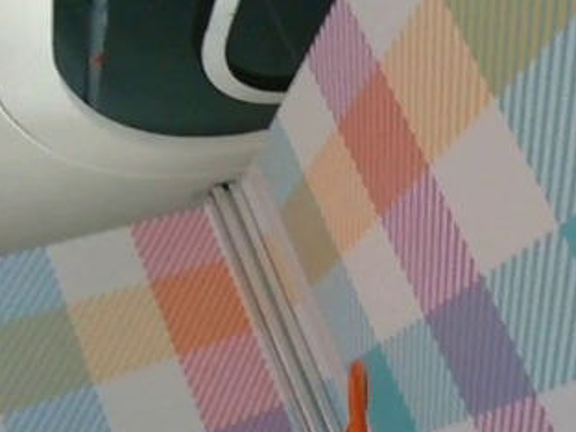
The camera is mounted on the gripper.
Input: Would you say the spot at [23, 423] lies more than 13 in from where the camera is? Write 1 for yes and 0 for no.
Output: 1
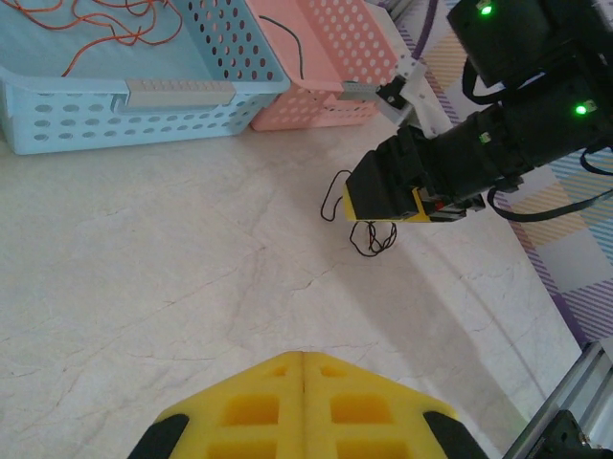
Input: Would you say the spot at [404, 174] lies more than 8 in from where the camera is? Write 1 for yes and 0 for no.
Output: 1
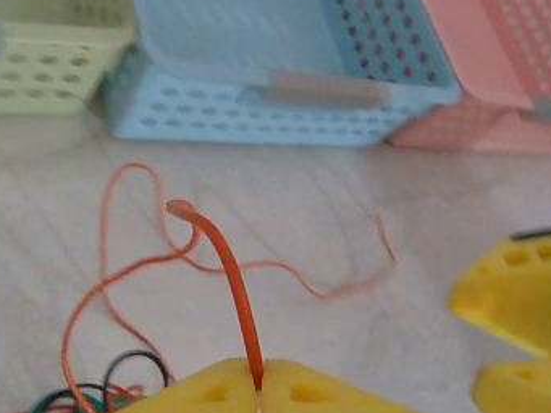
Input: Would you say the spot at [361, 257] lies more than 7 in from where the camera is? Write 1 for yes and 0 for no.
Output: 1
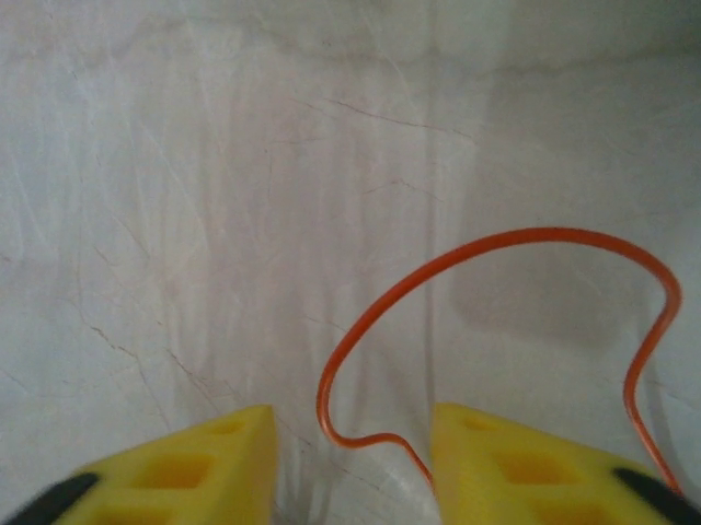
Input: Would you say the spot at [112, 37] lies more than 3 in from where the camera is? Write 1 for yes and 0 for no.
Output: 1
